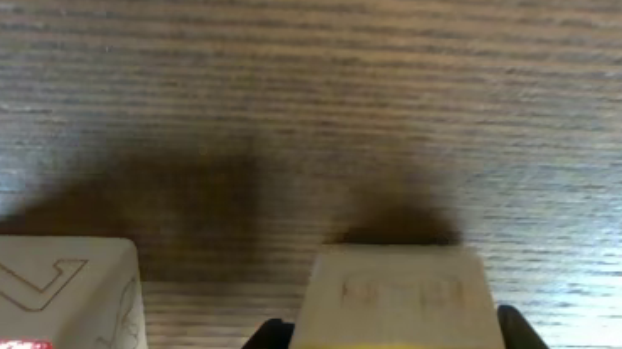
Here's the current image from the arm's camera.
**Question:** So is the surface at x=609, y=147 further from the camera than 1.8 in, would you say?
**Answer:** Yes

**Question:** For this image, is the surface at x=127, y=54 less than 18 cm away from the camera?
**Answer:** Yes

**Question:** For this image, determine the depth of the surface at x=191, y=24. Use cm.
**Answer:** 9.3 cm

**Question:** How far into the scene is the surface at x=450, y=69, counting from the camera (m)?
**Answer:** 0.093 m

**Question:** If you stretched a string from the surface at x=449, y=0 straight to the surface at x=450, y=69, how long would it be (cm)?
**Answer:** 1.2 cm

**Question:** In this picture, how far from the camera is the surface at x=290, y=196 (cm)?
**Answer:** 10.2 cm

